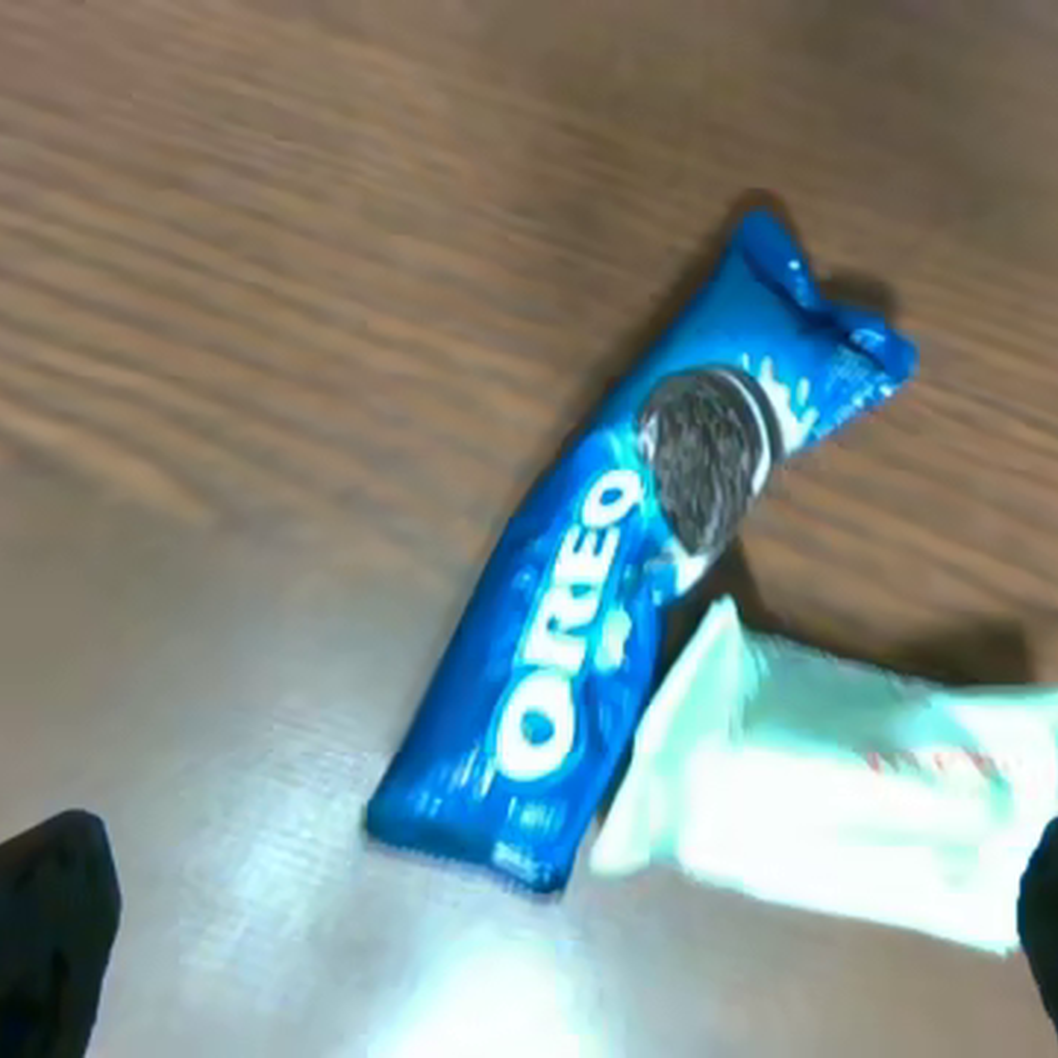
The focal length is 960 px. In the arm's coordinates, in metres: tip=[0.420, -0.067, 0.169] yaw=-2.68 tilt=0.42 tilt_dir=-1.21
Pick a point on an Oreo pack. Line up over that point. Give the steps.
Oreo pack: pixel (615, 574)
Spot straight below the gripper: (535, 638)
Offset right in the image: about 0.020 m
Offset up in the image: about 0.018 m
Image right, in the arm's axes = (cos(yaw), sin(yaw)) = (cos(-2.68), sin(-2.68)) = (-0.895, -0.445)
Image up, in the arm's axes = (-sin(yaw), cos(yaw)) = (0.445, -0.895)
Move = offset right * image right + offset up * image up = 0.020 * (-0.895, -0.445) + 0.018 * (0.445, -0.895) = (-0.010, -0.025) m
Goal = tip + move = (0.420, -0.067) + (-0.010, -0.025) = (0.410, -0.092) m
Length of the move = sqrt((-0.010)^2 + (-0.025)^2) = 0.027 m
Lined up already (within 0.02 m)? 0.027 >= 0.02, so no
